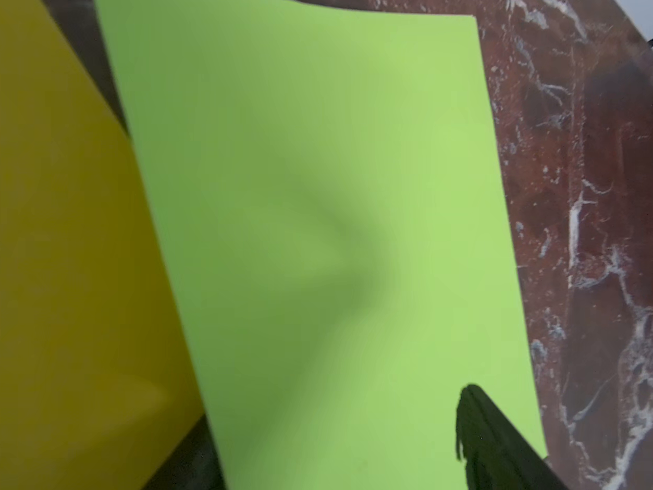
Input: Quick one: lateral offset from the jaws to the lime green sheet at (311, 121), in cm? Just the number. Use signs: + is left.
Output: 1.2
Input: Say the depth of the lime green sheet at (311, 121). Give it in cm. Just the number.
Output: 11.0
Input: Please tell me how far I should go up or down in the gripper frame to center on the lime green sheet at (311, 121). Give it in cm. Just the number. Positive means down.
Output: -5.9
